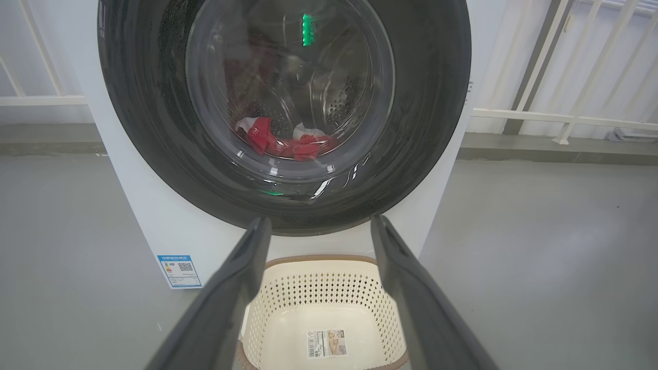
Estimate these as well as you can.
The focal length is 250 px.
Q: What's the distance to the spot at pixel (519, 69) from the camera position?
[A] 421.6 centimetres
[B] 63.4 centimetres
[C] 224.2 centimetres
[D] 119.3 centimetres
A: D
Q: I need to know: is the spot at pixel (82, 355) over 80 centimetres from the camera?
[A] No
[B] Yes
A: A
Q: Is the spot at pixel (464, 203) nearer to the camera than the spot at pixel (433, 251), or the other way round?
[A] the spot at pixel (433, 251)
[B] the spot at pixel (464, 203)
A: A
Q: need distance the spot at pixel (519, 69) to the spot at pixel (464, 203)
[A] 78.0 centimetres
[B] 47.8 centimetres
A: A
Q: Can you tell me which is farther away, the spot at pixel (546, 345) or the spot at pixel (546, 160)?
[A] the spot at pixel (546, 160)
[B] the spot at pixel (546, 345)
A: A
Q: Depth of the spot at pixel (525, 53) from the viewer?
[A] 115.5 centimetres
[B] 543.7 centimetres
[C] 250.6 centimetres
[D] 53.2 centimetres
A: A
Q: Please determine how far apart the spot at pixel (82, 355) and the spot at pixel (525, 53) are.
[A] 95.1 centimetres
[B] 49.3 centimetres
[C] 183.4 centimetres
A: C
Q: Distance from the spot at pixel (433, 251) to the spot at pixel (546, 345)?
[A] 32.6 centimetres
[B] 52.3 centimetres
A: A
